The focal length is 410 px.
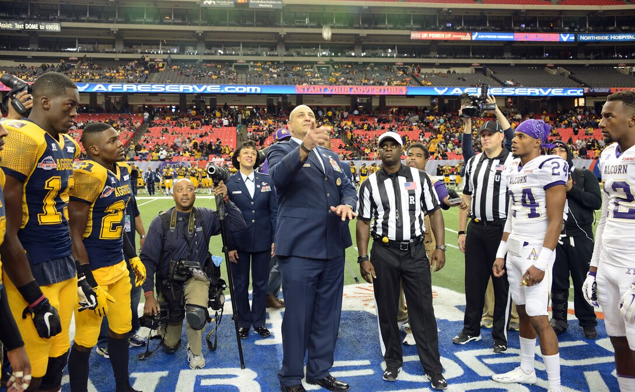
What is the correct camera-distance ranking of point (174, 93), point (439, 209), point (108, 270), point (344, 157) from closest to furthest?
point (108, 270) → point (439, 209) → point (344, 157) → point (174, 93)

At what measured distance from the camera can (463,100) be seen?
4.72m

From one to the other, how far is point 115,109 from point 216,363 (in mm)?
40251

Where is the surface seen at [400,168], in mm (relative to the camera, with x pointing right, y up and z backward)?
(778, 256, -3906)

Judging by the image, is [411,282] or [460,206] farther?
[460,206]

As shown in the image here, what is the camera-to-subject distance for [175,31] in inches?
1693

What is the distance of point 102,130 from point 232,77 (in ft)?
124

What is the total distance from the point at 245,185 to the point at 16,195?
8.89ft

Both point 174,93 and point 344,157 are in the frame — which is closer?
point 344,157

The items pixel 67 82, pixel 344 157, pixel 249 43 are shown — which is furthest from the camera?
pixel 249 43

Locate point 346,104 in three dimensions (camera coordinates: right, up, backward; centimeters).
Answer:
(298, 929, -4194)

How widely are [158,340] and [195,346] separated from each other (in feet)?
2.95

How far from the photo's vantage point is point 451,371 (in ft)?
12.1

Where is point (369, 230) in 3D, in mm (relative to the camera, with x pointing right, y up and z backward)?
(486, -321, -3904)

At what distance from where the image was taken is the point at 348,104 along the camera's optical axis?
138 ft

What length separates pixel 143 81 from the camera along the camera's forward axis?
3800 centimetres

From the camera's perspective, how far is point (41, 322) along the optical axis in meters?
2.12

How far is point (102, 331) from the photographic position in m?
4.26

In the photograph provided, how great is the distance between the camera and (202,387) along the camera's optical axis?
3434mm

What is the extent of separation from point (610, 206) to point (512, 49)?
163ft

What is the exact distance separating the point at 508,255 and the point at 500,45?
49063 millimetres

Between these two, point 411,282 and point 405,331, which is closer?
point 411,282

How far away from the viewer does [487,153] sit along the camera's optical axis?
449 centimetres
